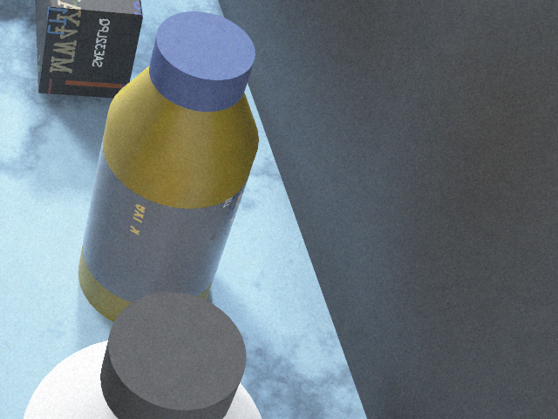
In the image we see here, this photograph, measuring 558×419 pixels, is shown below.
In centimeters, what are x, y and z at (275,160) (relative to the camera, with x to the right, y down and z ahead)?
(-0.1, -2.1, 47.5)

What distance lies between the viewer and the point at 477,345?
330mm

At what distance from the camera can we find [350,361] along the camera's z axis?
0.415m

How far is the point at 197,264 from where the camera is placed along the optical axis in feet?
1.254

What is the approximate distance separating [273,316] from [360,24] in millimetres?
112

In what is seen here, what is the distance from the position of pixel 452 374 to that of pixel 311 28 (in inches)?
6.04

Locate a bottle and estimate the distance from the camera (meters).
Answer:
[171, 167], 0.344 meters

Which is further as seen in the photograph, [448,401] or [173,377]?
[448,401]

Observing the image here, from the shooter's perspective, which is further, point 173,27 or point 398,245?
point 398,245

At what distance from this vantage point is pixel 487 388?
0.326m

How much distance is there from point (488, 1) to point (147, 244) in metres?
0.134

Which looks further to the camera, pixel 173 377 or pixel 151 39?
pixel 151 39

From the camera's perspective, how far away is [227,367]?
24.3cm

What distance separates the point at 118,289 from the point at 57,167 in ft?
0.251

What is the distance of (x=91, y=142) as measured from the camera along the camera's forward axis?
1.498 ft

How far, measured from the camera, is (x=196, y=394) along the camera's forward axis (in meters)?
0.237

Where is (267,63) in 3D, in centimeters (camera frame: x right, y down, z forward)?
(-0.5, -6.2, 47.9)

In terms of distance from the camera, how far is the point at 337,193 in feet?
1.370
